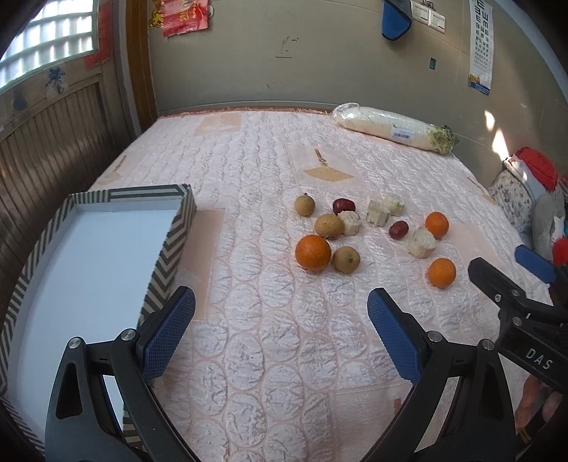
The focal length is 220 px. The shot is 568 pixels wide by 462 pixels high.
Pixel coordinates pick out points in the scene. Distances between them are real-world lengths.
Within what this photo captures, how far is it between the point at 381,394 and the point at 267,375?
0.09 metres

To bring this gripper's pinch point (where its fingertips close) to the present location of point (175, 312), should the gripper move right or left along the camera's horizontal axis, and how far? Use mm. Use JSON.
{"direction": "left", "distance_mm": 48}

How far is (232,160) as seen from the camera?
33.0cm

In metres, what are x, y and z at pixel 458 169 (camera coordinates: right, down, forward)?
(0.433, -0.153, 0.387)

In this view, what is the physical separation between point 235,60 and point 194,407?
803 mm

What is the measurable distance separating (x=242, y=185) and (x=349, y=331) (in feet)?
0.71

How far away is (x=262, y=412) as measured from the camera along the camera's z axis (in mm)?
114

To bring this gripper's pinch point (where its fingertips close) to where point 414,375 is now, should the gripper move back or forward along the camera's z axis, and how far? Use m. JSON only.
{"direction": "back", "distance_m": 0.076}

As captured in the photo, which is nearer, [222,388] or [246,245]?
[222,388]

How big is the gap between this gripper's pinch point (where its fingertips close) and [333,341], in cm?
6.8

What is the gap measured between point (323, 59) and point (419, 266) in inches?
27.03

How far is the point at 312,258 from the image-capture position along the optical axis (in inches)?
7.10

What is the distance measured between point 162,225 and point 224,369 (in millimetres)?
170

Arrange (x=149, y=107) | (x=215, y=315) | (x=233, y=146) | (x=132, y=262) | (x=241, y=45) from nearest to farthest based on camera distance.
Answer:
(x=215, y=315)
(x=132, y=262)
(x=233, y=146)
(x=241, y=45)
(x=149, y=107)

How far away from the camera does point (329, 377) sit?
13.3cm

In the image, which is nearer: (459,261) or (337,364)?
(337,364)

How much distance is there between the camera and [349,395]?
12.1cm

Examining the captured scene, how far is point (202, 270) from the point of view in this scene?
0.630ft

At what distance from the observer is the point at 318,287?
0.19 meters

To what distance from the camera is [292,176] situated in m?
0.30

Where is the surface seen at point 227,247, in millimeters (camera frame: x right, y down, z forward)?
(-52, 15, 211)

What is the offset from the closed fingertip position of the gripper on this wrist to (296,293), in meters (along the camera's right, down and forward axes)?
(0.014, 0.017, 0.052)

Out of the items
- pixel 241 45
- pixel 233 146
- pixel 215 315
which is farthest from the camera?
pixel 241 45

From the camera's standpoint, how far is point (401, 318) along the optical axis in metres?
0.08

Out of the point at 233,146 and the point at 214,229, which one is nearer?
the point at 214,229

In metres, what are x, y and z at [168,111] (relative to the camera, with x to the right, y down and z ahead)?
(-0.408, -0.441, 0.632)

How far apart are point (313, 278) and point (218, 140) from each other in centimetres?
32.5
